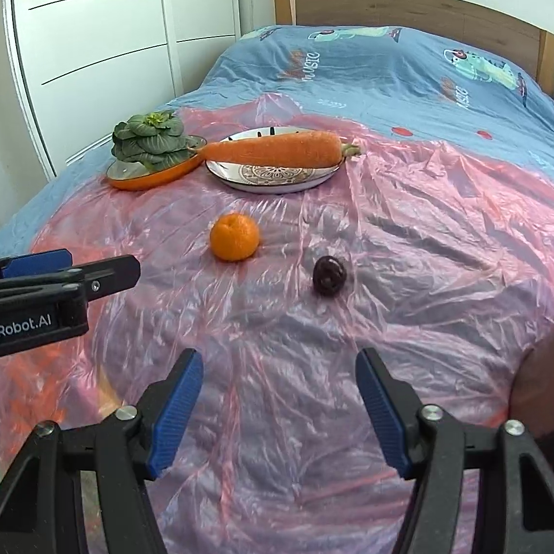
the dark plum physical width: 2.6 cm.
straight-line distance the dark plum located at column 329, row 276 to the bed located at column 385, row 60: 93.7 cm.
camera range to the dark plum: 22.0 cm.
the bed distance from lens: 75.2 cm.
